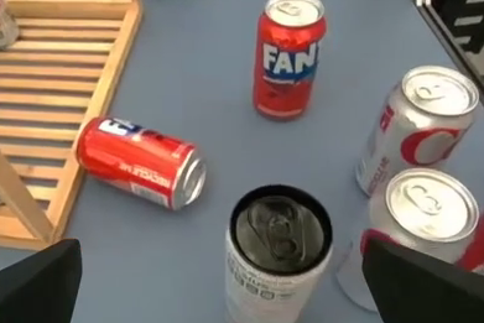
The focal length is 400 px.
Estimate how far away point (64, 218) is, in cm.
40.0
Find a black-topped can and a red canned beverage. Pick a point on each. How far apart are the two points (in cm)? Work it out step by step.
Black-topped can: at (279, 234), depth ≈ 21.9 cm
Red canned beverage: at (293, 27), depth ≈ 37.2 cm
Difference in the image plane ≈ 18.1 cm
Depth difference = 37.2 - 21.9 = 15.3 cm
Distance = √(difference in the image plane² + depth difference²) = √(18.1² + 15.3²) = 23.7 cm
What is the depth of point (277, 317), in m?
0.25
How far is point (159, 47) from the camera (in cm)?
57.4
